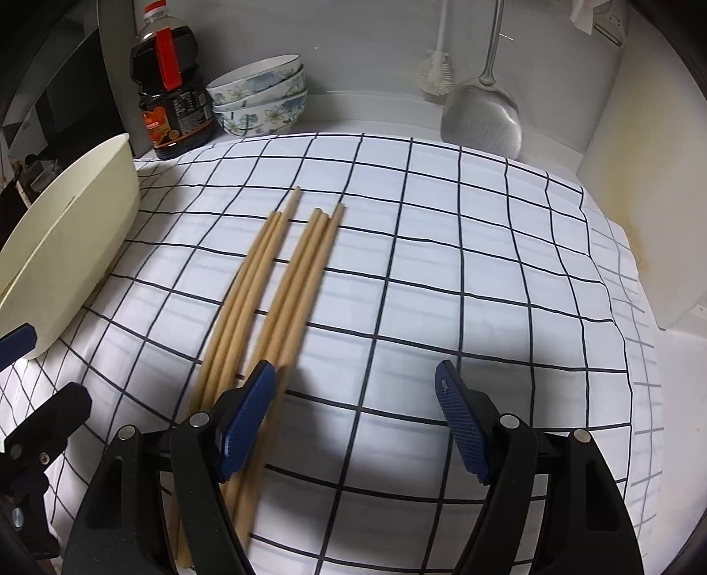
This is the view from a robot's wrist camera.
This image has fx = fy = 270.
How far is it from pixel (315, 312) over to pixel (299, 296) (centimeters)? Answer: 1.4 cm
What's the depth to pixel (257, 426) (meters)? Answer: 0.090 m
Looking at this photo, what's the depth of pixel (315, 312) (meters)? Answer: 0.150 m
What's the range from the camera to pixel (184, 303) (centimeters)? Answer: 15.3 cm
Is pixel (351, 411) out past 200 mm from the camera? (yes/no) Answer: no
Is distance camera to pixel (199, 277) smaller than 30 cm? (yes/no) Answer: yes
